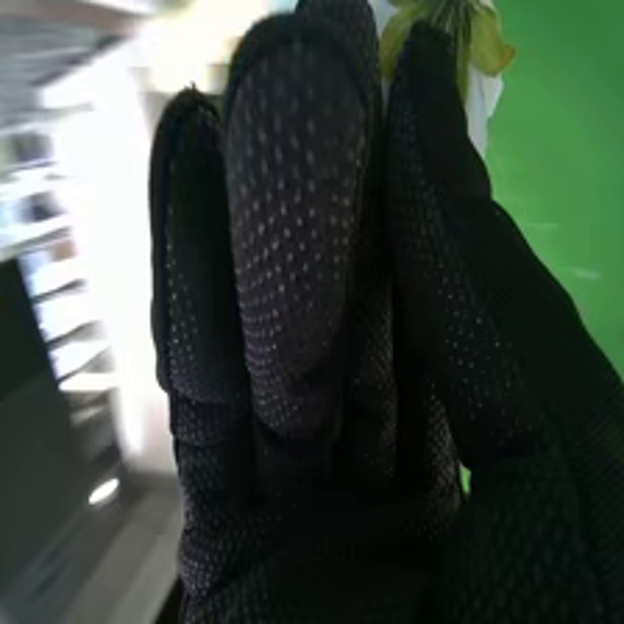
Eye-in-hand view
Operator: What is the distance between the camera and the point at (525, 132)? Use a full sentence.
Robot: The estimated depth of the point at (525, 132) from the camera is 37.9 inches.
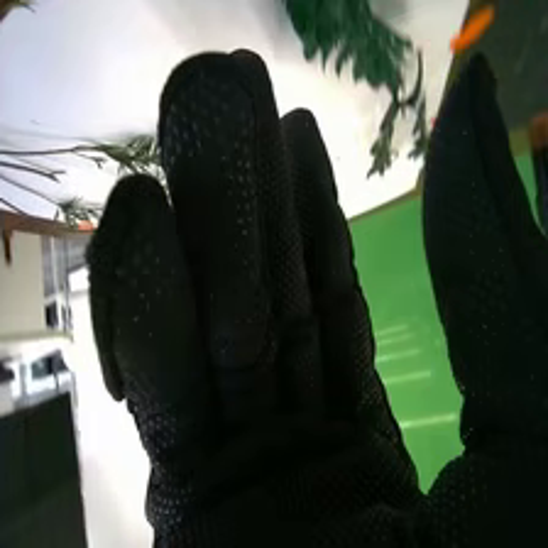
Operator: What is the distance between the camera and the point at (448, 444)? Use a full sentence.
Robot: The estimated depth of the point at (448, 444) from the camera is 44.0 inches.
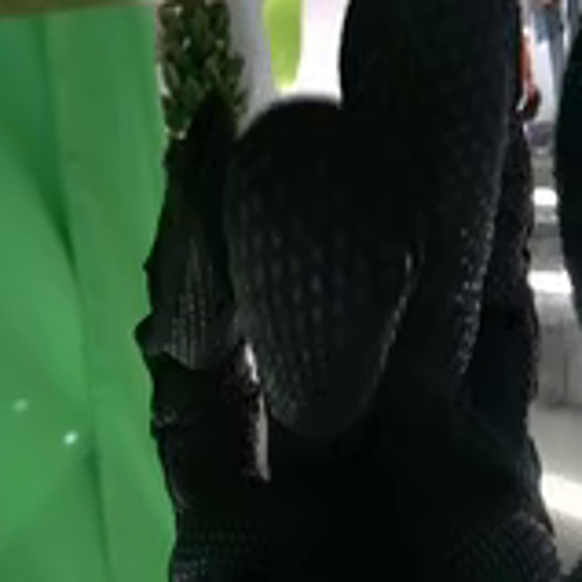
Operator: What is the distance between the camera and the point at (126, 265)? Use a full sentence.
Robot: The estimated depth of the point at (126, 265) from the camera is 56.8 inches.
